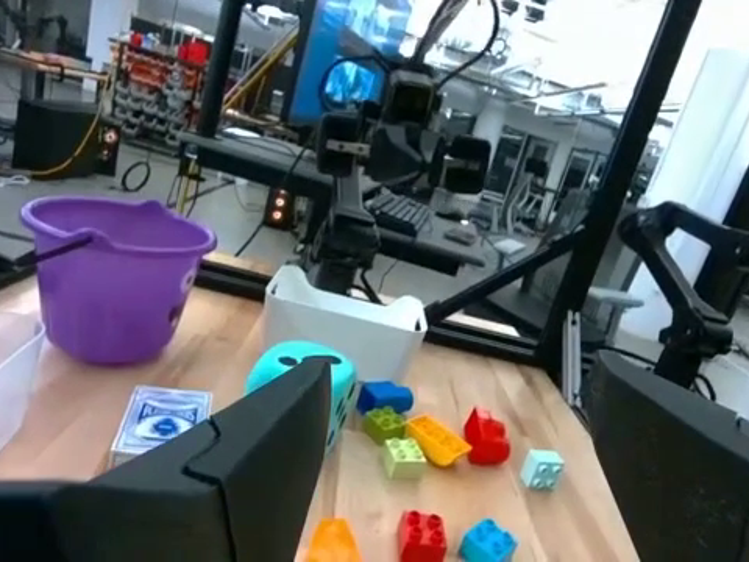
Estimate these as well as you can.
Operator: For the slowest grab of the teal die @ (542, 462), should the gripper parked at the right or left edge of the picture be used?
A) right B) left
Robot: B)
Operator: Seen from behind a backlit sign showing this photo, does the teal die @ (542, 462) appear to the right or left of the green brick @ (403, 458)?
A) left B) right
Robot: A)
